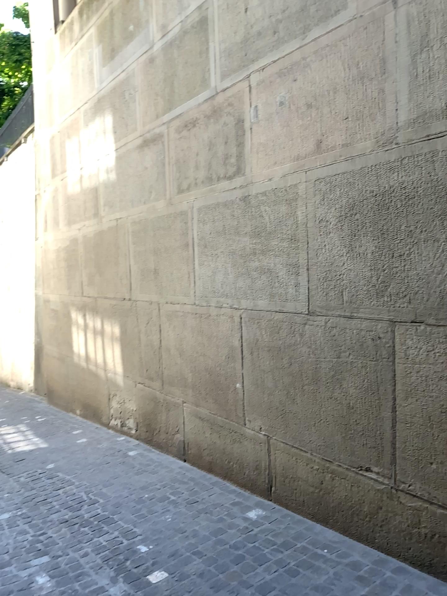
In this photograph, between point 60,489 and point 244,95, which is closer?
point 244,95

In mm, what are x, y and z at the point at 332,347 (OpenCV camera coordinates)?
(653, 305, 2994)

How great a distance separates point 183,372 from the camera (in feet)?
14.7

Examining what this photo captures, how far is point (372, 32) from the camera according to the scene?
2.62m

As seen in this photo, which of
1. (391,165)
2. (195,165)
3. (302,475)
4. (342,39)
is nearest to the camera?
(391,165)

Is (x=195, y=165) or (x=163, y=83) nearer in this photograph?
(x=195, y=165)

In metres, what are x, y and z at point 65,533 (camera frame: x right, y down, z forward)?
(-1.09, 1.63, 3.42)

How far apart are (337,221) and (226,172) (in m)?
1.21

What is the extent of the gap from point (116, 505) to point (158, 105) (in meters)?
3.50

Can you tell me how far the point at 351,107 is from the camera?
9.06 feet

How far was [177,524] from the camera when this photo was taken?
3.37m

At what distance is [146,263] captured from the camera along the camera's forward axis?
16.3ft

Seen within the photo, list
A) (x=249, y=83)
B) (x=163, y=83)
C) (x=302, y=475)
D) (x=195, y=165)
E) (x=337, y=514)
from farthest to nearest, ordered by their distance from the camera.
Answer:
1. (x=163, y=83)
2. (x=195, y=165)
3. (x=249, y=83)
4. (x=302, y=475)
5. (x=337, y=514)

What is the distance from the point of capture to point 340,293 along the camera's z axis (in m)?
2.92

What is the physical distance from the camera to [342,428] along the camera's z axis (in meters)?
2.96

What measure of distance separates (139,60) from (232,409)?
3.54 meters

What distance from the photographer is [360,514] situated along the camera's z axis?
2.88 meters

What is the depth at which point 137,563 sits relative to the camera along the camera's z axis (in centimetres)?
294

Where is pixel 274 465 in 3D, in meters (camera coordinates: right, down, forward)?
(0.35, 1.19, 3.51)

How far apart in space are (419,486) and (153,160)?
3598 mm

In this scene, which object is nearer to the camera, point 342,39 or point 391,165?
point 391,165

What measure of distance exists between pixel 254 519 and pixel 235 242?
193 centimetres

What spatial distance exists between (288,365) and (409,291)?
1.07 meters
